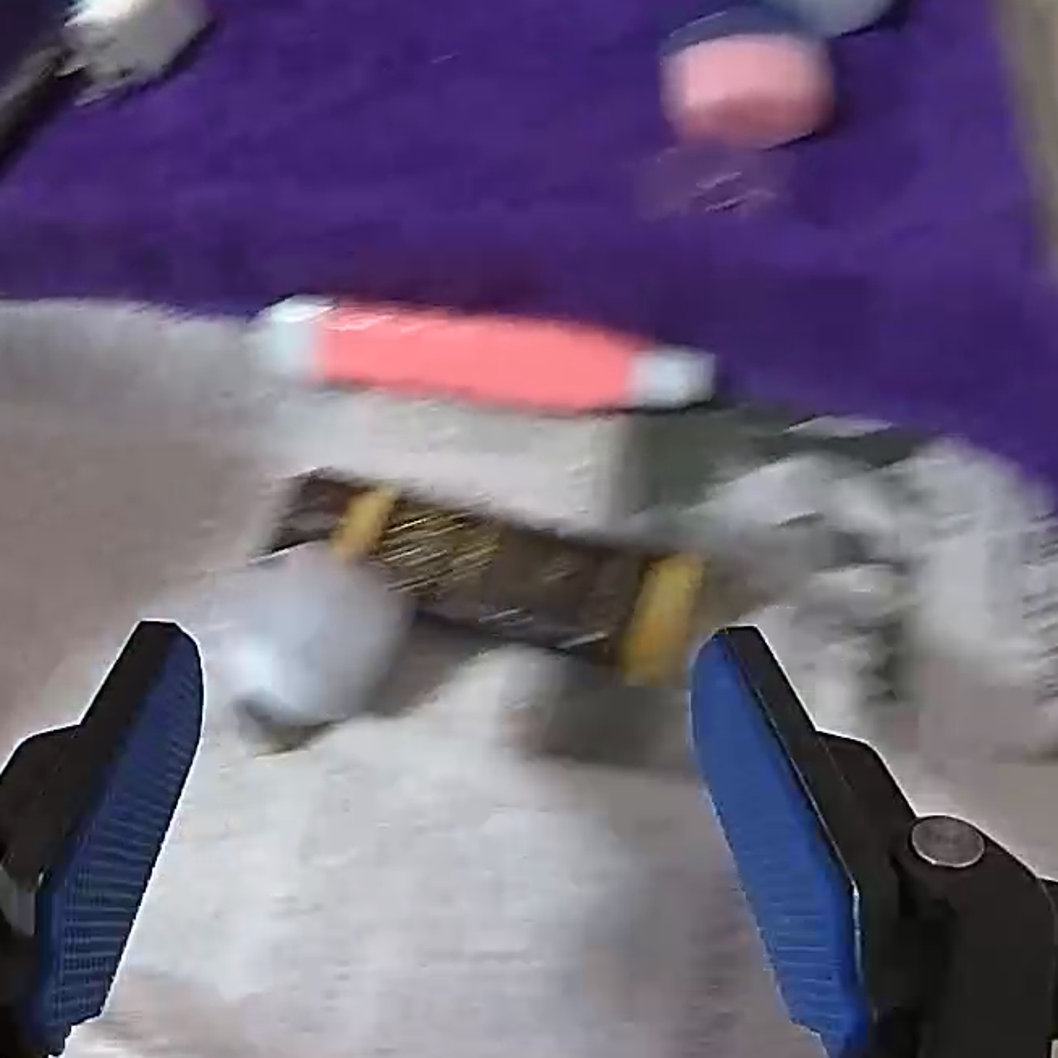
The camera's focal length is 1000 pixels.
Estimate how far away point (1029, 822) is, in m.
0.13
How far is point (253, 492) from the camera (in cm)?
19.8
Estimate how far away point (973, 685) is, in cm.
14.2
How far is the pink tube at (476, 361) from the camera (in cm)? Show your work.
Physical size ≈ 9.0 cm
Endpoints: (264, 342), (712, 382)
Size in the image = √((712 − 264)² + (382 − 342)²) = 450 px
Distance = focal length × physical size / size in the image = 1000 × 9.0 / 450 = 20.0 cm
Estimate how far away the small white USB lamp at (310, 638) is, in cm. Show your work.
Physical size ≈ 3.1 cm
Endpoints: (270, 553), (349, 718)
Size in the image = √((349 − 270)² + (718 − 553)²) = 183 px
Distance = focal length × physical size / size in the image = 1000 × 3.1 / 183 = 16.9 cm
